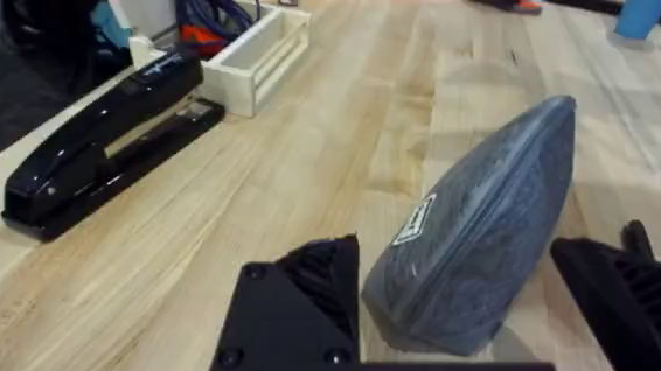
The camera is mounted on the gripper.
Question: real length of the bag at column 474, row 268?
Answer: It's 0.191 m long.

